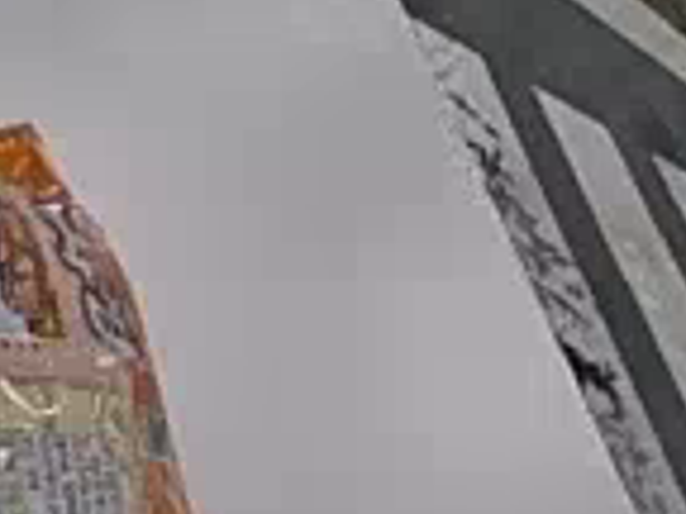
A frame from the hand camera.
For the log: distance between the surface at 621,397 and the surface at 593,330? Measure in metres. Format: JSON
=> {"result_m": 0.19}
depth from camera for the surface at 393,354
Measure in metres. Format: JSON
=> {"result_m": 0.45}
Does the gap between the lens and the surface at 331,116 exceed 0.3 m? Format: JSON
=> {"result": true}
